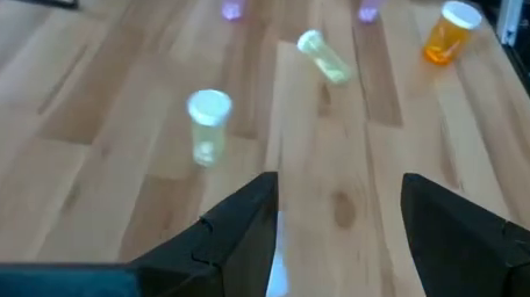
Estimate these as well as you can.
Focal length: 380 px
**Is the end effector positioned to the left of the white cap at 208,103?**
no

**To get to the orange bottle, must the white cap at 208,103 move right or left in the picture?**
right

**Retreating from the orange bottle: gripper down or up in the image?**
down

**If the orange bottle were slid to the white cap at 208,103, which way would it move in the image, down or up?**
down

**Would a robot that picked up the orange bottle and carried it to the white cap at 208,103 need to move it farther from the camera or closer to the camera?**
closer

